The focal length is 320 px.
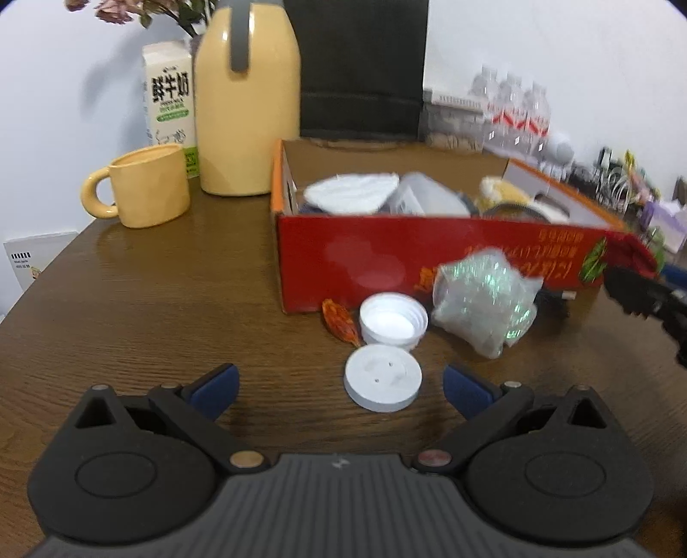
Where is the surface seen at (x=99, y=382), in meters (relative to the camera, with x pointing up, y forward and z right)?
(-0.058, 0.147, -0.146)

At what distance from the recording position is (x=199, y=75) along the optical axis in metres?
0.295

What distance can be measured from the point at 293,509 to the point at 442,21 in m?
0.704

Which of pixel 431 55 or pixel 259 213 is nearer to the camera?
pixel 259 213

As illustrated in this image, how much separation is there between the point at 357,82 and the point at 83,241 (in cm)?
44.5

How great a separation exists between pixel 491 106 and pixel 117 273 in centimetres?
64.9

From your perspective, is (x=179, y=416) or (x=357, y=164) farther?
(x=357, y=164)

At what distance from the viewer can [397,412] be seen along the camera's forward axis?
152 mm

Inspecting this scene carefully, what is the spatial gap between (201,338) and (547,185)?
40.9 centimetres

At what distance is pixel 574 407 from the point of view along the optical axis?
72mm

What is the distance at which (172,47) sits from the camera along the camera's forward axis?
1.099 feet

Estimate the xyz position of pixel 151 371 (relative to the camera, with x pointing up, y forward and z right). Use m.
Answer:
(-0.050, 0.160, -0.111)

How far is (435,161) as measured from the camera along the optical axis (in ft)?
1.262

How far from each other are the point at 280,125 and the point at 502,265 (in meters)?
0.306

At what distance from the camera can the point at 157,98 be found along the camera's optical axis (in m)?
0.349

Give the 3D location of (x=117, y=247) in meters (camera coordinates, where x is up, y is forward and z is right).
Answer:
(0.041, 0.274, -0.232)

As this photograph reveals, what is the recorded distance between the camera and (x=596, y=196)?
0.562 m

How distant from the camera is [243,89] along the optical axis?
29.8 cm

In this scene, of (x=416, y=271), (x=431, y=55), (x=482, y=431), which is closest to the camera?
(x=482, y=431)

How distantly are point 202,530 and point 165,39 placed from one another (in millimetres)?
726

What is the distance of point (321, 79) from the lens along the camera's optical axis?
0.422 metres

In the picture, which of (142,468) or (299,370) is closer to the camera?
(142,468)

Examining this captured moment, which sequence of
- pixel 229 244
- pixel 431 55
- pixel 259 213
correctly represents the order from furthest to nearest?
1. pixel 431 55
2. pixel 259 213
3. pixel 229 244
